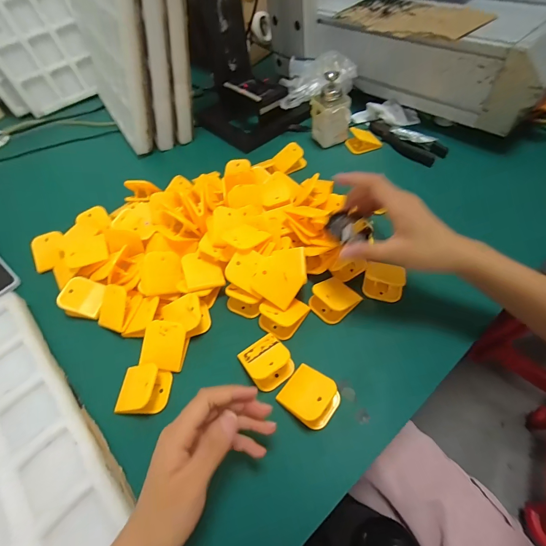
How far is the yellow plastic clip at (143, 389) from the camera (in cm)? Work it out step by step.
Opposite edges: (120, 389), (170, 389)
Real size across the line of sight ≈ 5.6 cm
Size in pixels = 170 − 120 = 50 px
Focal length ≈ 300 px
Distance = focal length × real size ÷ size in pixels = 300 × 5.6 ÷ 50 = 33.6 cm
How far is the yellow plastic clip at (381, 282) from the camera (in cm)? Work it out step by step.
Opposite edges: (364, 275), (406, 284)
Real size across the line of sight ≈ 5.4 cm
Size in pixels = √((406 − 364)² + (284 − 275)²) = 43 px
Distance = focal length × real size ÷ size in pixels = 300 × 5.4 ÷ 43 = 37.7 cm
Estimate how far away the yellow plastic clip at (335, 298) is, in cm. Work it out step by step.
Opposite edges: (314, 284), (345, 316)
Real size across the line of sight ≈ 5.5 cm
Size in pixels = √((345 − 314)² + (316 − 284)²) = 45 px
Distance = focal length × real size ÷ size in pixels = 300 × 5.5 ÷ 45 = 36.7 cm
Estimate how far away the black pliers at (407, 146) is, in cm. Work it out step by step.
Opposite edges: (369, 129), (446, 156)
Real size across the line of sight ≈ 15.0 cm
Size in pixels = √((446 − 369)² + (156 − 129)²) = 82 px
Distance = focal length × real size ÷ size in pixels = 300 × 15.0 ÷ 82 = 54.9 cm
